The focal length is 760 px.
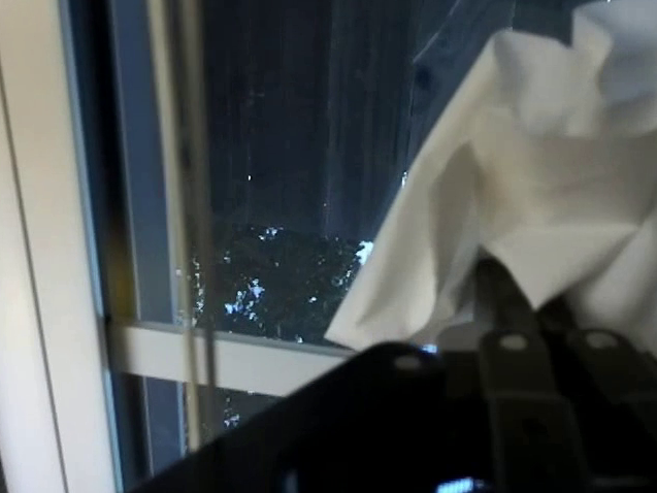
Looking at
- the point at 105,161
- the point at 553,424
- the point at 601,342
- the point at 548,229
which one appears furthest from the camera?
the point at 105,161

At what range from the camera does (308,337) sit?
8.06 inches

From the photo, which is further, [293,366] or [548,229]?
[293,366]

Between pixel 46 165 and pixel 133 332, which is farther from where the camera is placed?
pixel 133 332

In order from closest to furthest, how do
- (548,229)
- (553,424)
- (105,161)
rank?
(553,424)
(548,229)
(105,161)

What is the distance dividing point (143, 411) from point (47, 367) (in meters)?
0.035

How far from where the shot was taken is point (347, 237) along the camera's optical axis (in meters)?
0.196

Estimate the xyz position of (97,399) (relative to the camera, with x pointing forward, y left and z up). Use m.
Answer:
(0.200, 0.059, -0.040)

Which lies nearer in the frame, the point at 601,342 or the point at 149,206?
the point at 601,342

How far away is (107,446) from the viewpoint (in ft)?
0.684

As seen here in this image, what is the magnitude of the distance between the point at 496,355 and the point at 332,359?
0.085 metres

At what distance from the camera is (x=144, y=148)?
0.617ft

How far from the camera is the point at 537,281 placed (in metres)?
0.145

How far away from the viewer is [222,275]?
0.662ft

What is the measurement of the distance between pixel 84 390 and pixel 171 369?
2.3cm

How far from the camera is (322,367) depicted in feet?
0.666

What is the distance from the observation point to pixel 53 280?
183 mm

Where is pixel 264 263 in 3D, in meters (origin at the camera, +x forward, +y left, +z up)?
(0.200, 0.017, -0.004)

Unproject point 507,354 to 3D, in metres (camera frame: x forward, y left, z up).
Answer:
(0.121, -0.029, -0.017)

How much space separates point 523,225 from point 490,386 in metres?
0.049

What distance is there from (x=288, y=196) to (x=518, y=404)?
106 mm

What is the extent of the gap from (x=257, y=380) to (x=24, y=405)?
0.198 ft

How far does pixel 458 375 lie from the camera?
125mm
